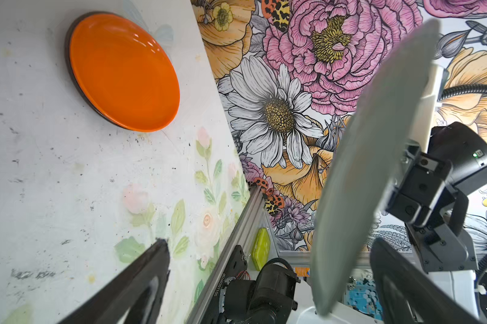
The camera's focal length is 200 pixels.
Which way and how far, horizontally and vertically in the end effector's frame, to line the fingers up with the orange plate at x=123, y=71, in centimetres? 20.1 cm to the left and 3.4 cm up
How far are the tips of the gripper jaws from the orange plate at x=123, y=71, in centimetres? 30.9 cm
